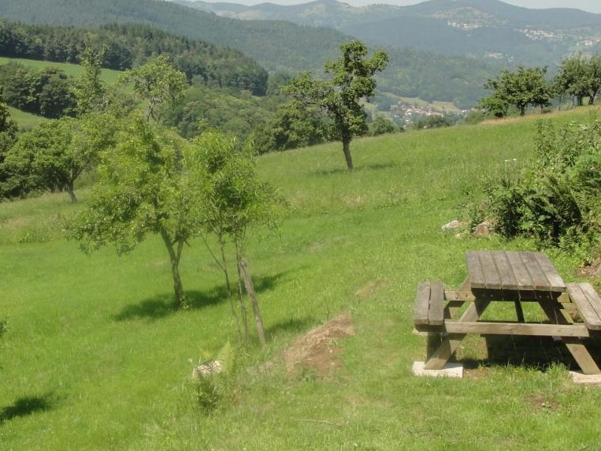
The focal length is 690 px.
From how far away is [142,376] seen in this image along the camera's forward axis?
50.6 ft

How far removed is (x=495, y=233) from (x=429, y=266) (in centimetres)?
238

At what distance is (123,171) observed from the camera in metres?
20.4

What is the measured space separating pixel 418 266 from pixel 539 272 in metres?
5.63

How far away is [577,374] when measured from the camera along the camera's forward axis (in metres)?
8.89

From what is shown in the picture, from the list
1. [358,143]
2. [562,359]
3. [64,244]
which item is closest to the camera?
[562,359]

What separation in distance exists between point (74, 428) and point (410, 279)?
23.4ft

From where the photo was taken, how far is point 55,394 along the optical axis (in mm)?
15539

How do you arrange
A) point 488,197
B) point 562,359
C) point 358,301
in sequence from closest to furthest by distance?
point 562,359
point 358,301
point 488,197

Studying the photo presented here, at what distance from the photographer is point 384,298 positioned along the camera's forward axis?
13.5 metres

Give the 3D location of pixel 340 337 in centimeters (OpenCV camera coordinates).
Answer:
(69, 189, 1186)

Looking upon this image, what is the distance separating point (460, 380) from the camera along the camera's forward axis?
9.18 metres

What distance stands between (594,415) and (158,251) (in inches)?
950

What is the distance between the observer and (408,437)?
7.60 m

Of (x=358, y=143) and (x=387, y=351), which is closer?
(x=387, y=351)

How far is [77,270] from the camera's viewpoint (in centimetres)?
2781

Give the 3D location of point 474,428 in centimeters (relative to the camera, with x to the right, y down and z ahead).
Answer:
(191, 222, 769)

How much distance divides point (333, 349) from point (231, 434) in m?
3.16

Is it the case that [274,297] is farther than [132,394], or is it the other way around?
[274,297]

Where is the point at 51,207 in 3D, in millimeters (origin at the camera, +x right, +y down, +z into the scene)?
(-15732, -1153, 43592)

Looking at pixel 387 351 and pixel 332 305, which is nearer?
pixel 387 351

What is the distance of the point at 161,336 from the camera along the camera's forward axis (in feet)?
60.8

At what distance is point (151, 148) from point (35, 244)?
652 inches
